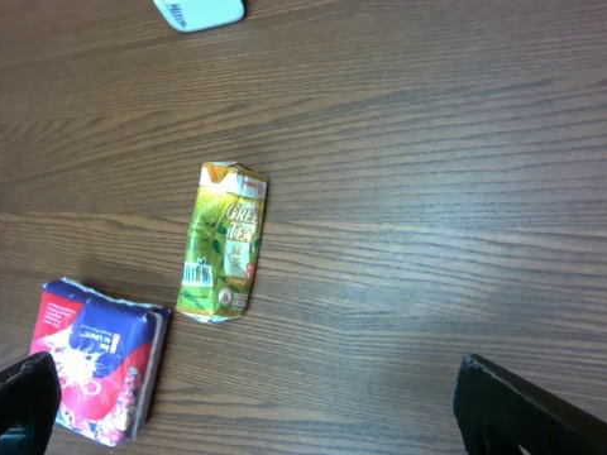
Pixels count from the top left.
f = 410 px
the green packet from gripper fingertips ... 0.263 m
